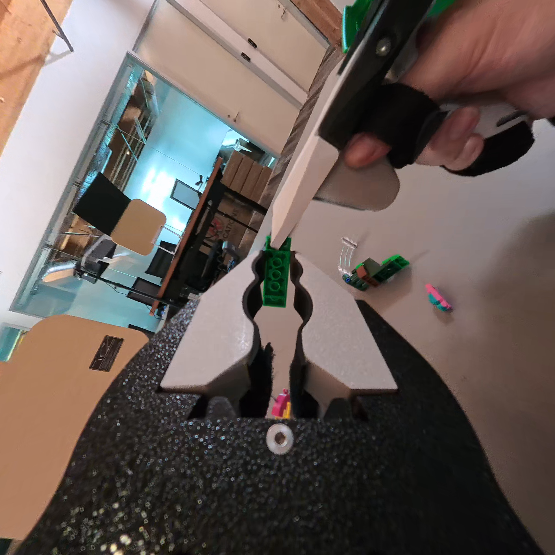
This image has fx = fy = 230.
Of the green studded brick near (275, 277) and point (203, 390), the one nearer the lens is point (203, 390).
The z-distance from the camera to point (491, 210) is 17.1 centimeters.
In camera coordinates, point (62, 186) has a depth of 303.1 centimeters.
From the lens, point (67, 379) is about 46.1 centimeters away.
The real-world distance between the green studded brick near (275, 277) and point (64, 435) is approximately 55.7 centimeters.
From the lens, point (242, 66) is about 364.9 centimeters away.
Measured from the camera, the farther of point (191, 22) and point (64, 435) is point (191, 22).
A string stretched from point (242, 66) to point (203, 390) would measure 493.2 centimeters.
